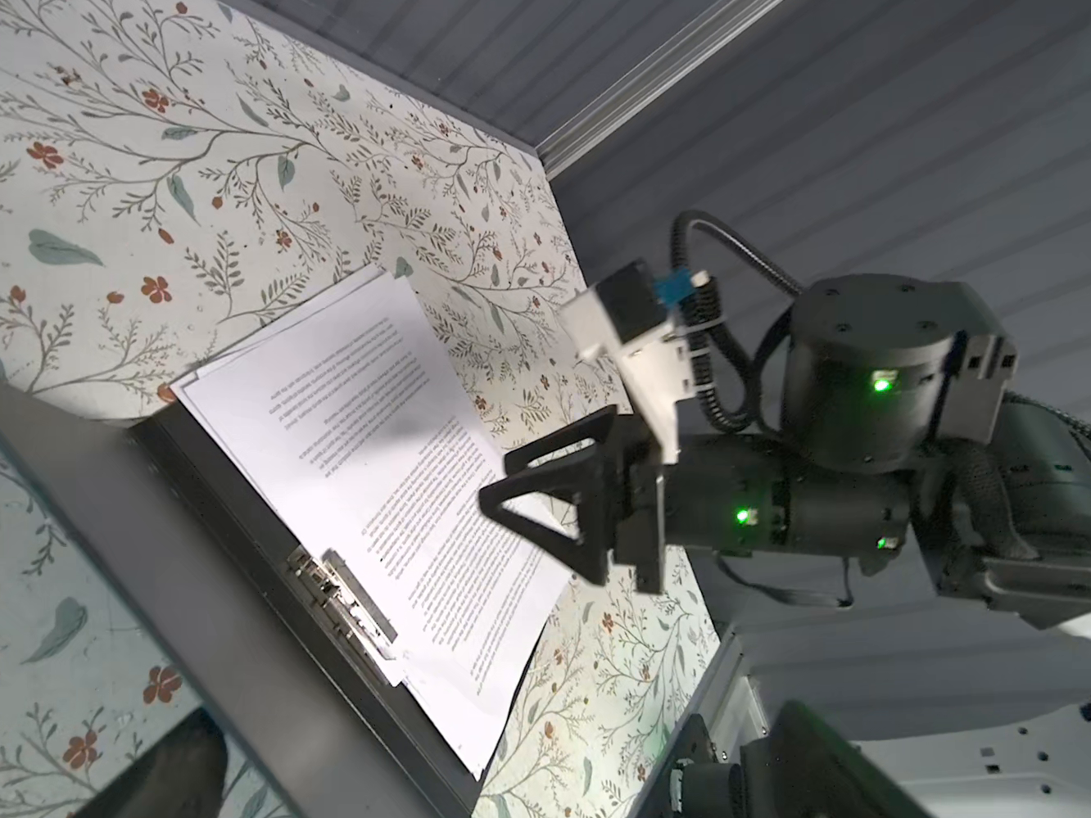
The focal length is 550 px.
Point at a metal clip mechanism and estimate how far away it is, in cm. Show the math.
Location: (328, 577)
Edges: (304, 549), (386, 658)
Size in the image = sqrt((386 - 304)^2 + (658 - 549)^2) = 136 px
Real size: about 8.4 cm
Distance = focal length * real size / size in the image = 550 * 8.4 / 136 = 34.0 cm
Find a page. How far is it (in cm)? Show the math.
Location: (340, 413)
Edges: (287, 329), (532, 647)
Size in the image = sqrt((532 - 287)^2 + (647 - 329)^2) = 401 px
Real size: about 30.4 cm
Distance = focal length * real size / size in the image = 550 * 30.4 / 401 = 41.7 cm
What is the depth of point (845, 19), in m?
0.648
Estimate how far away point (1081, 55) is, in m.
0.543
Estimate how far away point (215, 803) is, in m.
0.092
